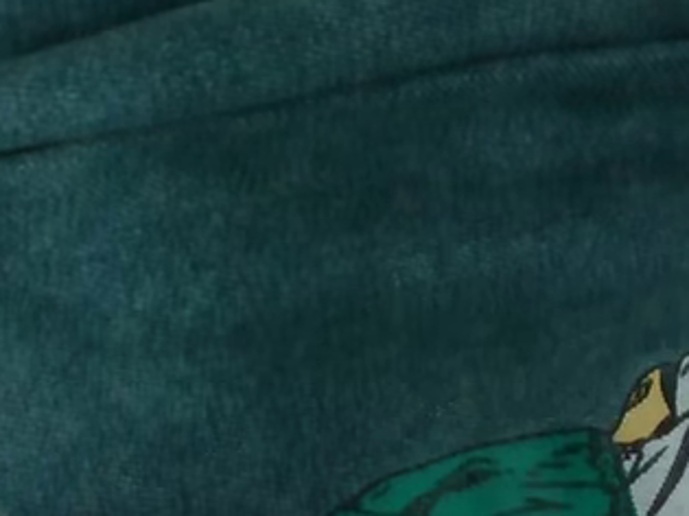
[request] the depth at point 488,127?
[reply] 226 mm.
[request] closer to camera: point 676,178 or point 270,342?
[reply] Point 270,342.
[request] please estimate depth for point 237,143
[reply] 205 mm.
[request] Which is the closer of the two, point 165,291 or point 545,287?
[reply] Point 165,291.
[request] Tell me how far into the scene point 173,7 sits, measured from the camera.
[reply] 217 mm.
